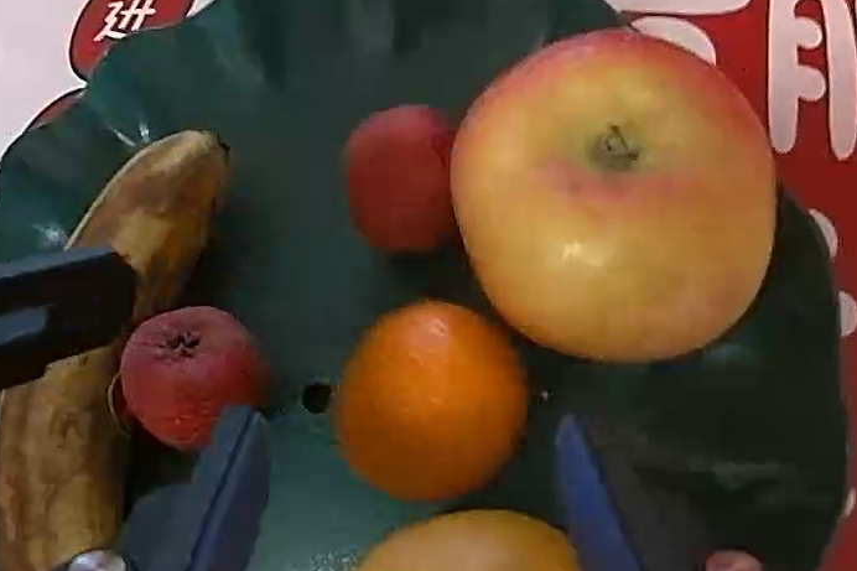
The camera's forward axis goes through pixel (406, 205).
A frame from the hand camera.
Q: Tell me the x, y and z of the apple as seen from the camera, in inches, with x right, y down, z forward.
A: (1.4, -0.2, 4.9)
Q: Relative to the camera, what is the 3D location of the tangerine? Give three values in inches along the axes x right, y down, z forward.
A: (0.1, 1.3, 5.4)
